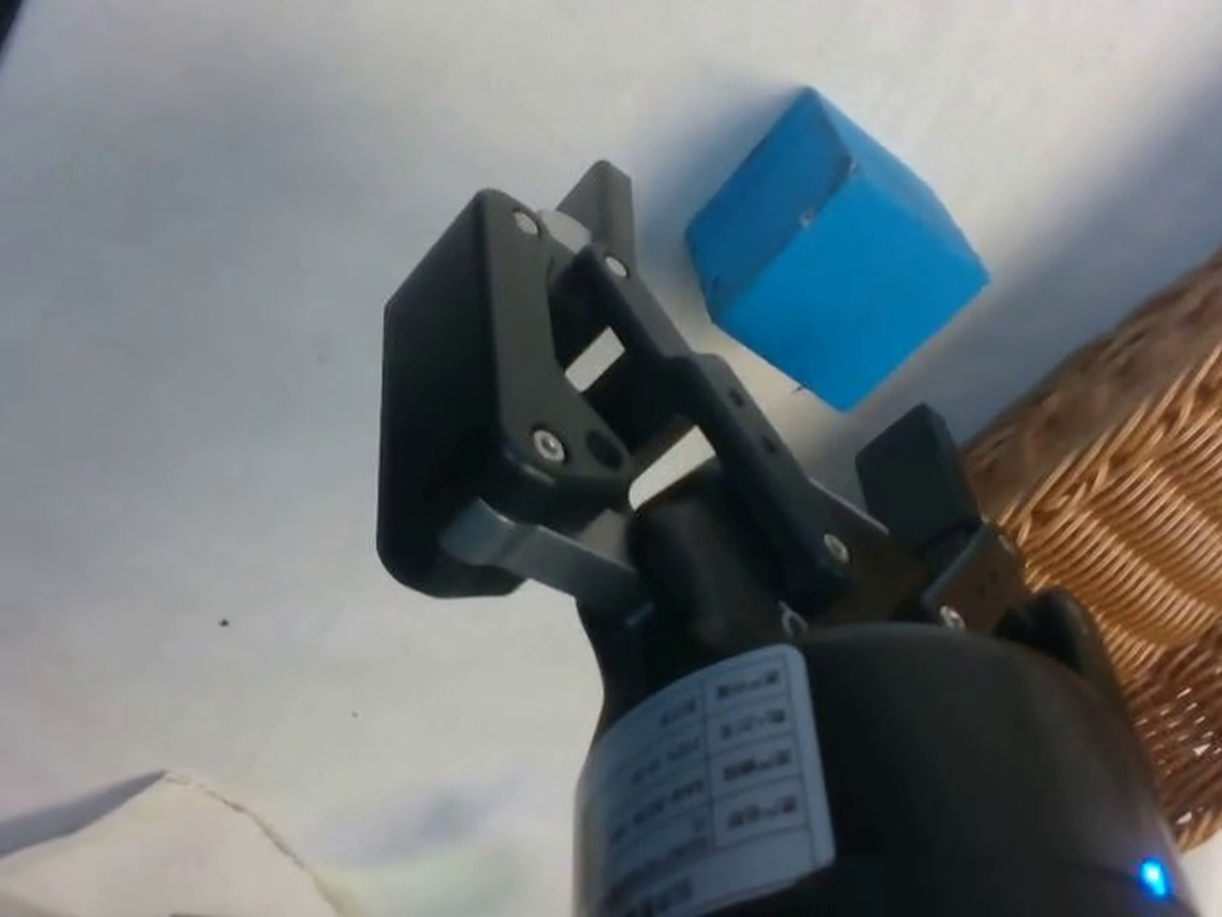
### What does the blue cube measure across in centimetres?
About 6.7 centimetres

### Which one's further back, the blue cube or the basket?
The basket

